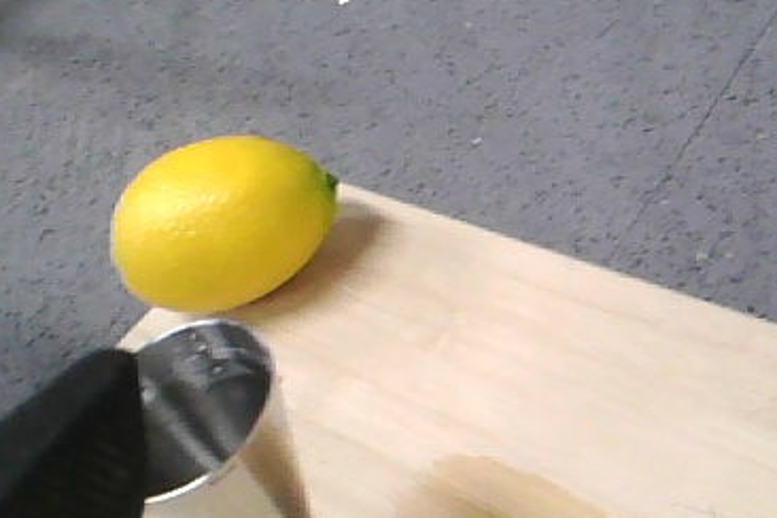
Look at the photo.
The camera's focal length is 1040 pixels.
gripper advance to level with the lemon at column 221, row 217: 9 inches
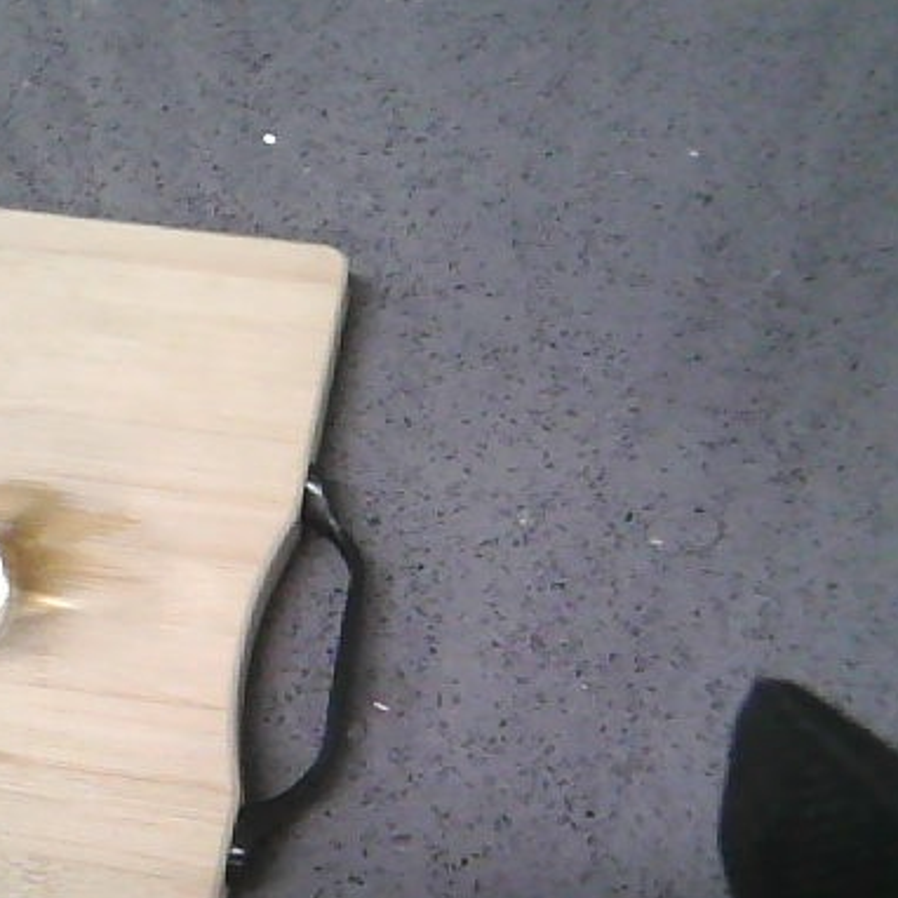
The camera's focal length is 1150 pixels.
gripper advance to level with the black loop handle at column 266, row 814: 5 inches
